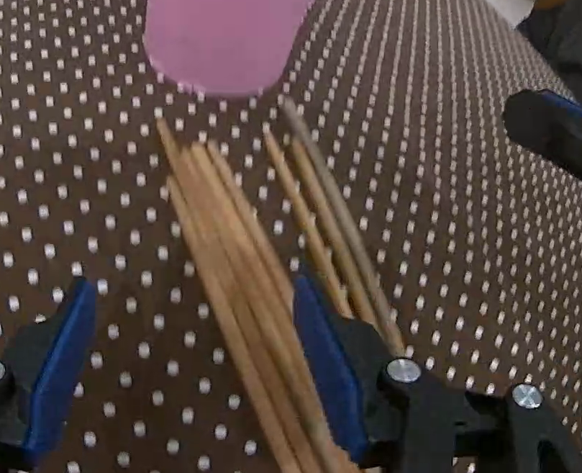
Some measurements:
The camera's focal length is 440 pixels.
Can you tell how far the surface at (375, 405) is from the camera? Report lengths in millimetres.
81 mm
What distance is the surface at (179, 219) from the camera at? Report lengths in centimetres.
17.4 cm
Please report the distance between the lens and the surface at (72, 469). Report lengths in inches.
4.6 in
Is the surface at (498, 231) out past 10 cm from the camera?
Yes
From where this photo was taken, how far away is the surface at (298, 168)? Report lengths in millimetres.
210 mm
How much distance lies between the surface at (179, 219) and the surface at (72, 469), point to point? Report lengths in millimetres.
105 mm
